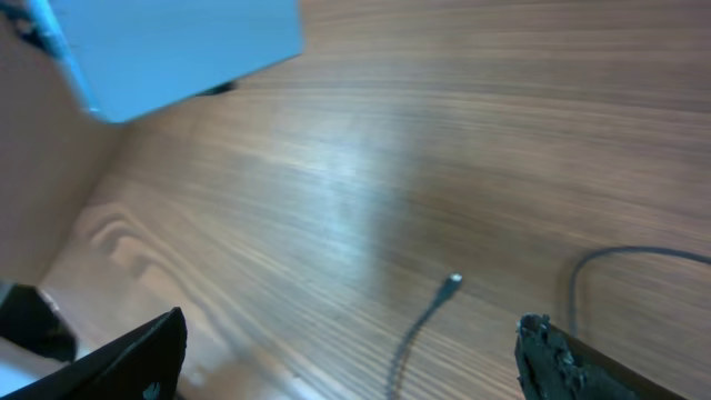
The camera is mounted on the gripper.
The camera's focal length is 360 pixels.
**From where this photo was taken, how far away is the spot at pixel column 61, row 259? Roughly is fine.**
777 millimetres

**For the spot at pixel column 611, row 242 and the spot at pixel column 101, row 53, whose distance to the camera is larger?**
the spot at pixel column 611, row 242

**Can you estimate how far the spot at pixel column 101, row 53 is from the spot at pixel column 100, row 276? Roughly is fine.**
683 millimetres

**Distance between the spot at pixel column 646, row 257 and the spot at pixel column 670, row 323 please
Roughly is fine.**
55 millimetres

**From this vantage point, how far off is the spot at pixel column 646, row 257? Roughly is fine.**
309 millimetres

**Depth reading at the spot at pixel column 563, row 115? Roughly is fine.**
386 millimetres

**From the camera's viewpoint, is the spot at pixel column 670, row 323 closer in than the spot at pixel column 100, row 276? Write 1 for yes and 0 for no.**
1

